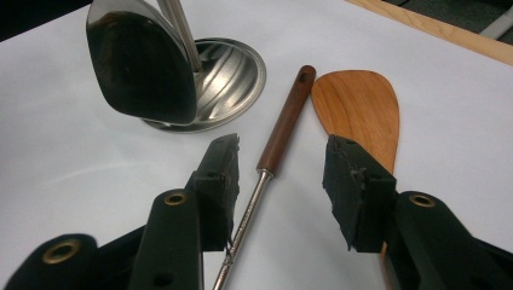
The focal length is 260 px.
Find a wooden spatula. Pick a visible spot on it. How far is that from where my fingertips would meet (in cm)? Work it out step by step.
Where the fingertips would meet: pixel (276, 160), depth ≈ 11.2 cm
Wooden spatula: pixel (359, 109), depth ≈ 23.5 cm
Ahead = object depth - fingertip depth = 23.5 - 11.2 = 12.3 cm
Right of the fingertips ≈ 8.4 cm
Down from the fingertips ≈ -3.8 cm
Distance = √(ahead² + right² + down²) = √(12.3² + 8.4² + (-3.8)²) = 15.4 cm
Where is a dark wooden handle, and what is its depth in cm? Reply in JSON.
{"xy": [282, 127], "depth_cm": 22.4}
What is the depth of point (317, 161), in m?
0.219
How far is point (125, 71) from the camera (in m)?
0.192
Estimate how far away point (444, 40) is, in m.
0.282
